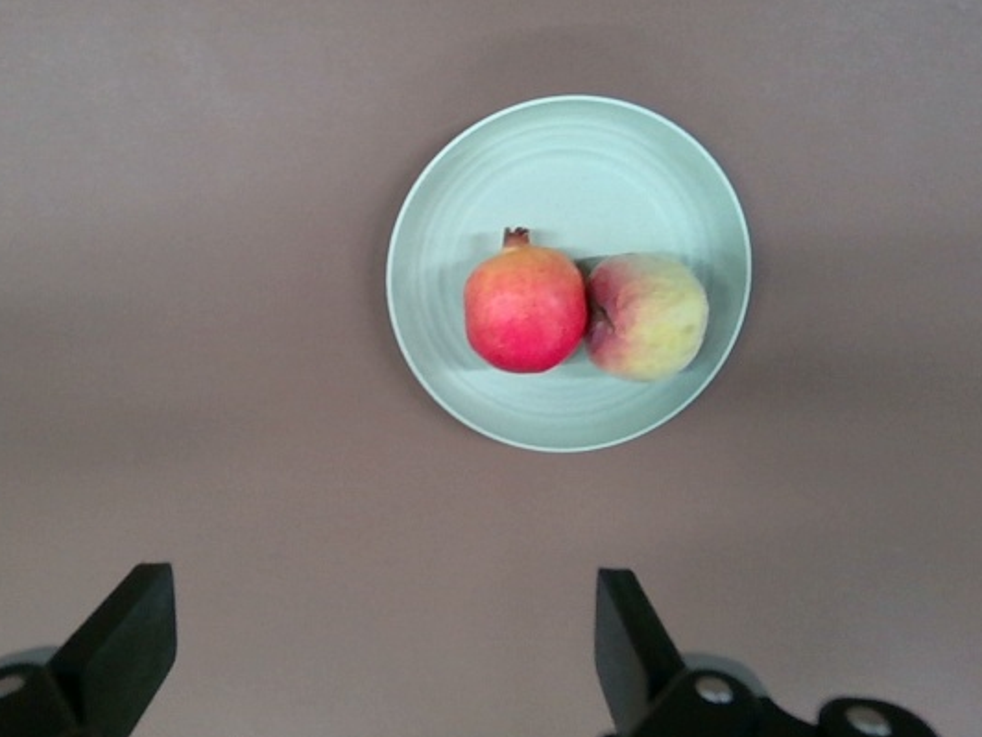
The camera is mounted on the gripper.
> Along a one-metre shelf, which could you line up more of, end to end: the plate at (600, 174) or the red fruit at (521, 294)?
The red fruit.
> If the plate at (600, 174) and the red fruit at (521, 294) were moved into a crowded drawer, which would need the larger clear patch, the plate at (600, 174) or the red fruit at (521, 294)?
The plate.
